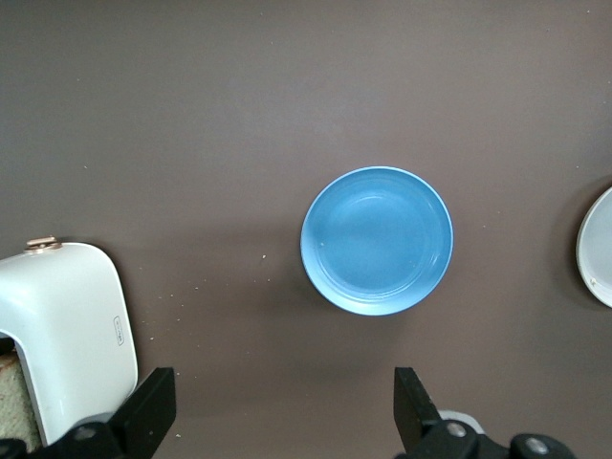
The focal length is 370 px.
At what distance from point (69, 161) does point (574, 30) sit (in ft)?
2.180

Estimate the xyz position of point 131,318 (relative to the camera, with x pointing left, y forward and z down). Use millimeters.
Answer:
(248, 513, 119)

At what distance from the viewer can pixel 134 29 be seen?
449mm

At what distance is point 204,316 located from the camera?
51.6 centimetres

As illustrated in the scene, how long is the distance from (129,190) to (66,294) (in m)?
0.155

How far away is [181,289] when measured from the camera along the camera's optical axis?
1.667 feet

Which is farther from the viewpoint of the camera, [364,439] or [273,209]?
[364,439]

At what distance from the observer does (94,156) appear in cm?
47.3

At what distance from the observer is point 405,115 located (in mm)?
477

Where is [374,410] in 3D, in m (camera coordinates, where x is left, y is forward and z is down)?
(-0.097, 0.550, 0.264)

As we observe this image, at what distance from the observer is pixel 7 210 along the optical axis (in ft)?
1.581

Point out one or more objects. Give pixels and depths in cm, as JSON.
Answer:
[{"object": "blue plate", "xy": [377, 240], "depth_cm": 49.9}, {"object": "toaster", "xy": [68, 326], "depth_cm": 37.9}]

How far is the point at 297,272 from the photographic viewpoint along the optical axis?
50.9cm

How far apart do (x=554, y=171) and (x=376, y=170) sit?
0.806 feet

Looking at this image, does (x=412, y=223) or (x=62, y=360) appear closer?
(x=62, y=360)

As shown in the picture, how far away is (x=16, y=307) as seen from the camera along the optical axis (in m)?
0.340

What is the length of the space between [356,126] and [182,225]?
0.263 meters

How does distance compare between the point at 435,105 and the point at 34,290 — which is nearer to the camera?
the point at 34,290
